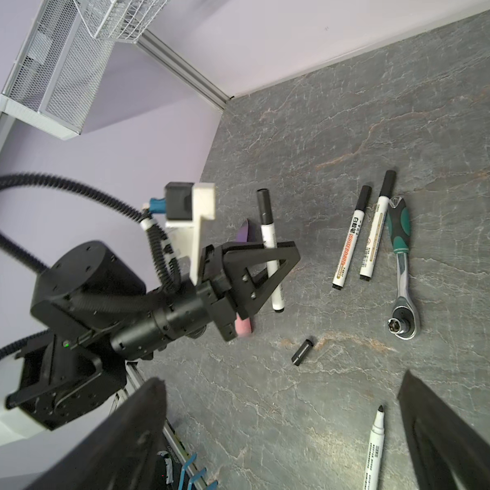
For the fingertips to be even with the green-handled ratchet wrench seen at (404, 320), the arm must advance 157 millimetres.
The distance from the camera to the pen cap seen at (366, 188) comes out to 371 millimetres.
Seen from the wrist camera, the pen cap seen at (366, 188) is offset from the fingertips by 114 millimetres right.
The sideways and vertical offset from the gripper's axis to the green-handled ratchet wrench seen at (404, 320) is 127 millimetres right and 110 millimetres down.
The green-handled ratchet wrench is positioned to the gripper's right.
